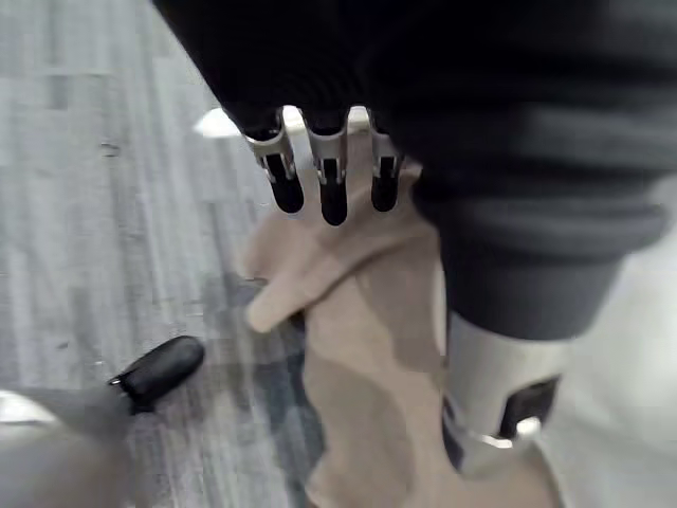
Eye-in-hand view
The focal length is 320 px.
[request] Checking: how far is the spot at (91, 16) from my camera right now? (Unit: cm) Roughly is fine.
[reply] Depth: 63 cm.
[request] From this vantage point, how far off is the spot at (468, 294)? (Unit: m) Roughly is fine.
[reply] 0.08 m or so.
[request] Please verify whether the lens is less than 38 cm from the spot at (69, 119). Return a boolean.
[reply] False
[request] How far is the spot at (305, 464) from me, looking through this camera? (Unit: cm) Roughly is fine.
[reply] 57 cm from the camera.
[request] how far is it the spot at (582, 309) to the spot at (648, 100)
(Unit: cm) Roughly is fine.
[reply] Somewhere around 5 cm.
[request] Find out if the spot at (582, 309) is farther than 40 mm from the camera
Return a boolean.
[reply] True
